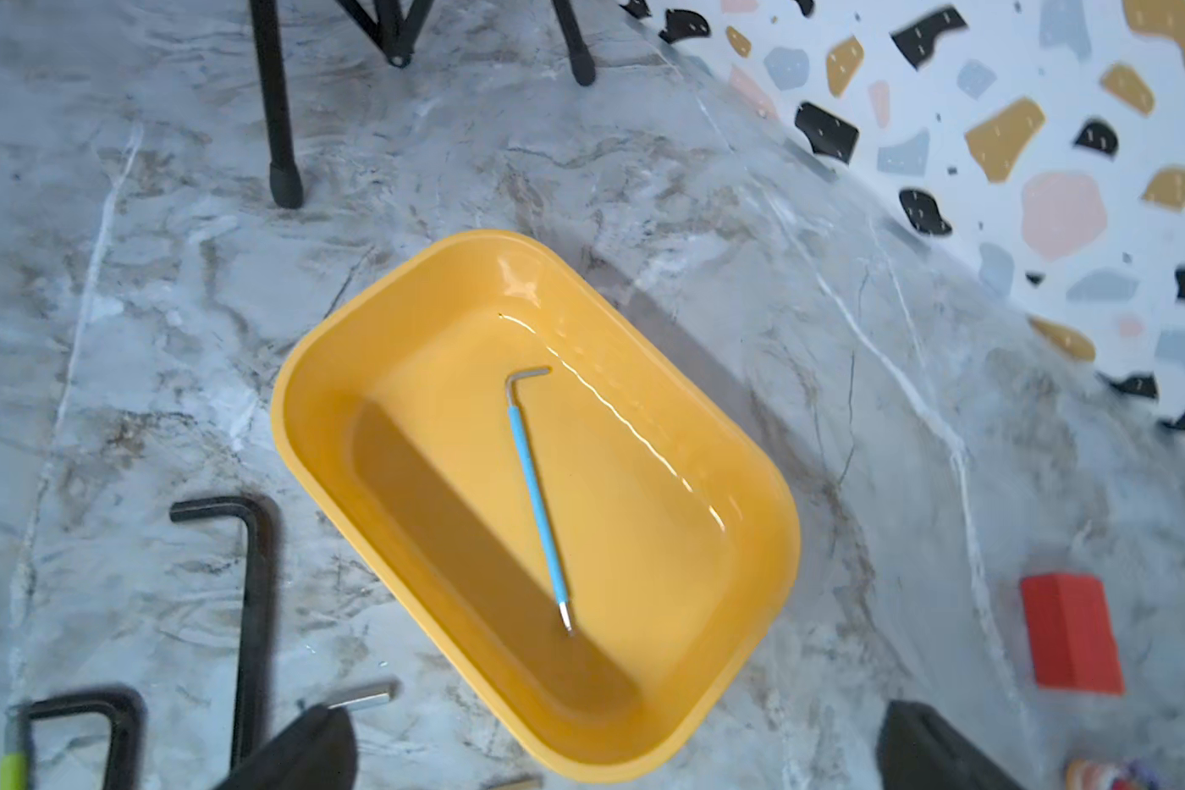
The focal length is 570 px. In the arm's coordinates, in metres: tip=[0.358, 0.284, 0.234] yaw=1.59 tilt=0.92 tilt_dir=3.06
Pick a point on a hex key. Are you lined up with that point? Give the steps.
Hex key: at (239, 507)
Spot straight below the gripper: (568, 711)
Error right in the image ≈ -0.172 m
Error up in the image ≈ 0.086 m
Image right, in the arm's axes = (cos(yaw), sin(yaw)) = (cos(1.59), sin(1.59)) = (-0.019, 1.000)
Image up, in the arm's axes = (-sin(yaw), cos(yaw)) = (-1.000, -0.019)
Move = error right * image right + error up * image up = -0.172 * (-0.019, 1.000) + 0.086 * (-1.000, -0.019) = (-0.083, -0.174) m
New position = tip + move = (0.358, 0.284) + (-0.083, -0.174) = (0.275, 0.110) m
Distance to move = sqrt((-0.083)^2 + (-0.174)^2) = 0.193 m
Lined up (within 0.02 m)? 0.193 >= 0.02, so no
